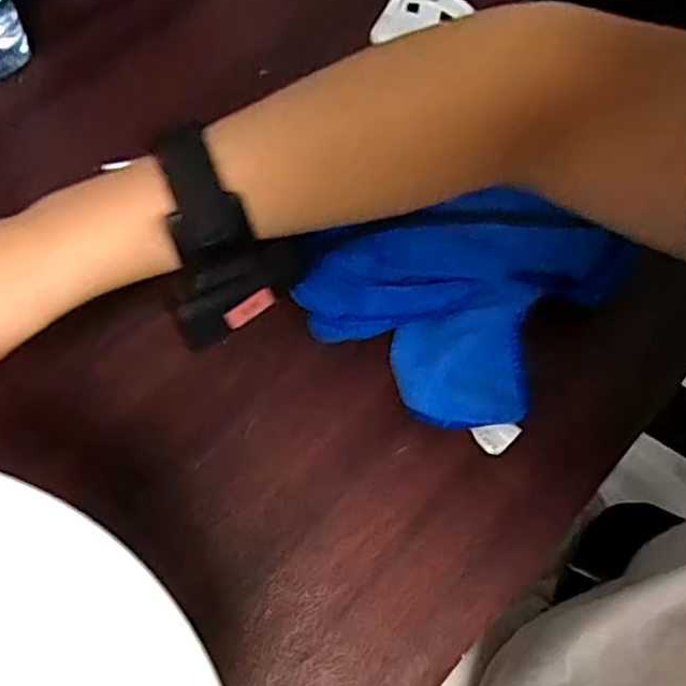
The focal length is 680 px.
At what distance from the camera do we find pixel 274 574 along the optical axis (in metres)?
0.36

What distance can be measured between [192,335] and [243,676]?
0.18 metres

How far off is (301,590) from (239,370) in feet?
0.46

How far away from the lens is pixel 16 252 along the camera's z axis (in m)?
0.28

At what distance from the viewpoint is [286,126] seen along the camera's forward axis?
0.29 m

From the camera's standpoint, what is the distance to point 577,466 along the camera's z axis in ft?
1.36

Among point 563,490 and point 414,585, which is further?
point 563,490

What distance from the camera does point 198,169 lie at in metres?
0.28

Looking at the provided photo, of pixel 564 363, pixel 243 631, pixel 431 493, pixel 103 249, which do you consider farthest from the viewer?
pixel 564 363

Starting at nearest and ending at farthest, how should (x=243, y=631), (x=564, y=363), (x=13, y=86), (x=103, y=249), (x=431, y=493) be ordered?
(x=103, y=249) < (x=243, y=631) < (x=431, y=493) < (x=564, y=363) < (x=13, y=86)

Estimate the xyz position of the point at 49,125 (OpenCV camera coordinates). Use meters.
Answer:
(-0.253, -0.184, 0.588)

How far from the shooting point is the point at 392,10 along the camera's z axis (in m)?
0.59

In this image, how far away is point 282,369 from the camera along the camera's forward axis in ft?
1.38

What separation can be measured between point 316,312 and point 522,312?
12.6 cm

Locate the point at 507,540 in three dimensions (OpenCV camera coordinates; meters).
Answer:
(0.093, 0.114, 0.385)

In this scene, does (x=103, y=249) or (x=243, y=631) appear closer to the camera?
(x=103, y=249)

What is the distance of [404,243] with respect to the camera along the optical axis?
16.92 inches

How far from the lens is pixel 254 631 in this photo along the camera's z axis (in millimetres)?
346

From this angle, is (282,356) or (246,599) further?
(282,356)

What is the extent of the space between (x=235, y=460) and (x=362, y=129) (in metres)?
0.20

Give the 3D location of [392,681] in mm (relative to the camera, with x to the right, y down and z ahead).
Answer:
(26, 178, 340)

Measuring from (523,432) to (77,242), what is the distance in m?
0.27

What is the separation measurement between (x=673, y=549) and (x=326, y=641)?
0.19 metres
